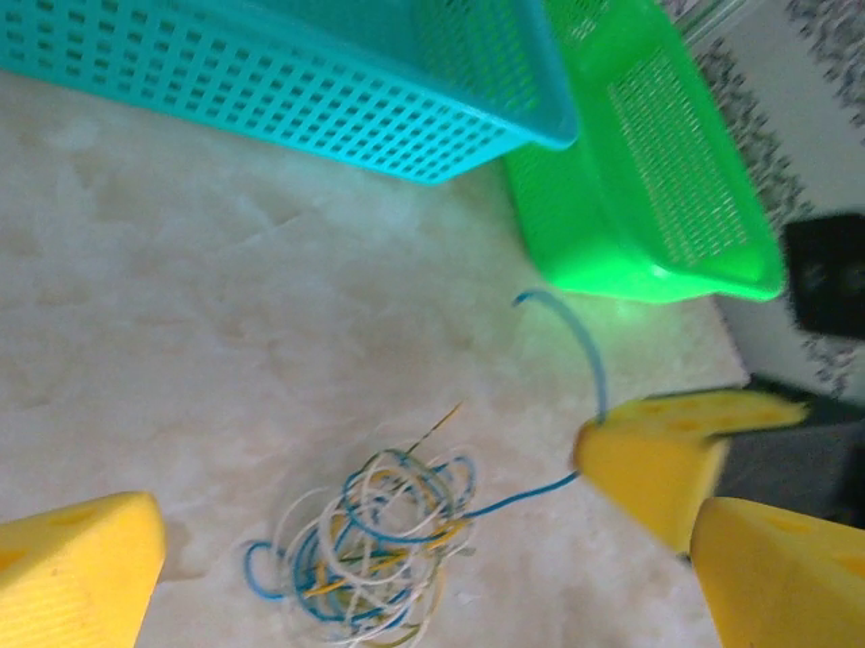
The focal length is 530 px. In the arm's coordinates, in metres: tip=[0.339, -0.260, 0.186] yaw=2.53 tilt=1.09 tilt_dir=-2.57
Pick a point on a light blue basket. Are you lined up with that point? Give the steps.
Light blue basket: pixel (419, 91)
Where the gripper would land if lowered straight down: (185, 577)
Error right in the picture ≈ 0.037 m
Error up in the picture ≈ 0.209 m
Picture right, in the arm's axes = (cos(yaw), sin(yaw)) = (cos(2.53), sin(2.53)) = (-0.819, 0.574)
Picture up, in the arm's axes = (-sin(yaw), cos(yaw)) = (-0.574, -0.819)
Move = error right · picture right + error up · picture up = 0.037 · (-0.819, 0.574) + 0.209 · (-0.574, -0.819) = (-0.150, -0.150) m
Target = tip + move = (0.339, -0.260) + (-0.150, -0.150) = (0.189, -0.410) m
Length of the move = √((-0.150)² + (-0.150)²) = 0.212 m
Lined up (within 0.02 m)? 0.212 ≥ 0.02, so no
